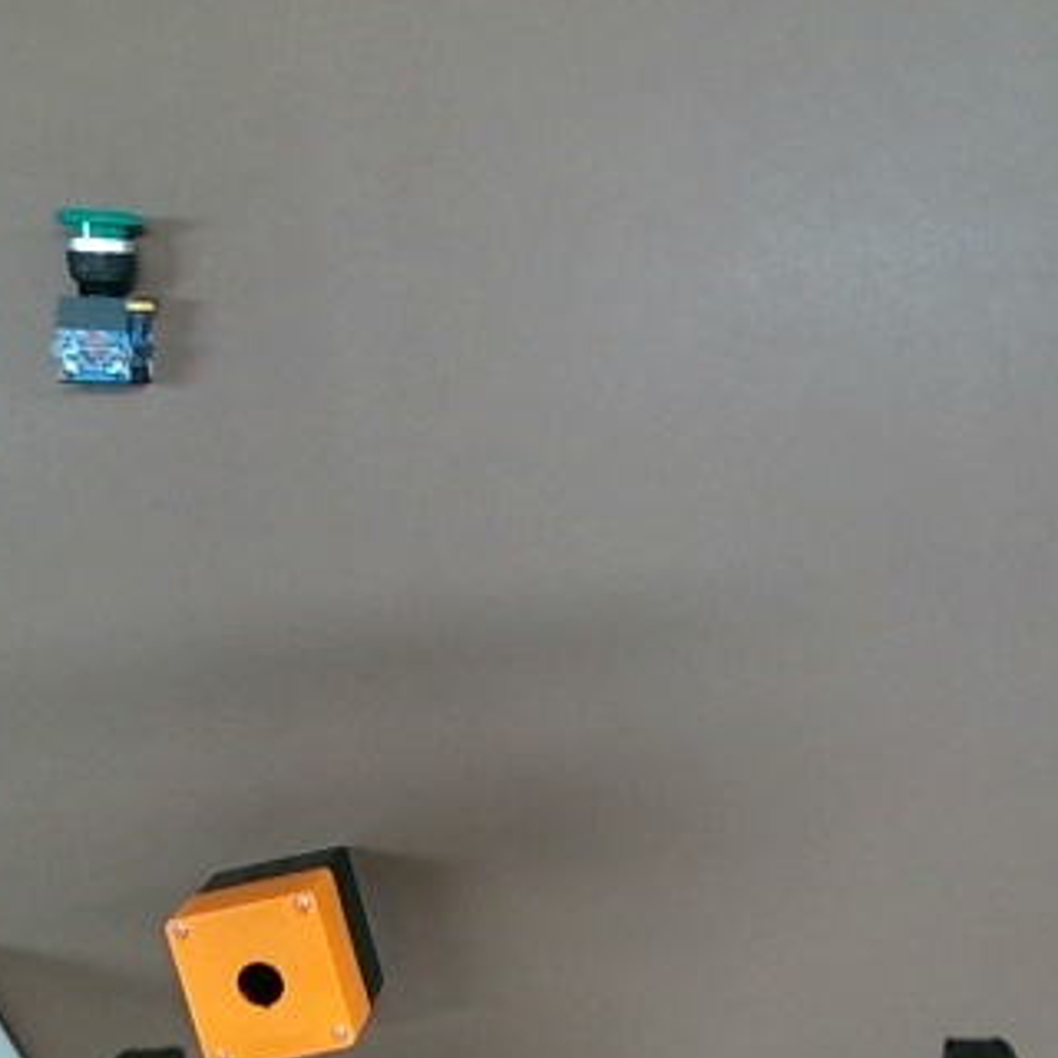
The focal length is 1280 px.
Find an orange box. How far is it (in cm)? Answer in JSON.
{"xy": [272, 943], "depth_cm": 58.4}
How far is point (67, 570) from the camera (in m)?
0.624
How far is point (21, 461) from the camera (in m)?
0.616
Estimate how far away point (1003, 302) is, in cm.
59.2
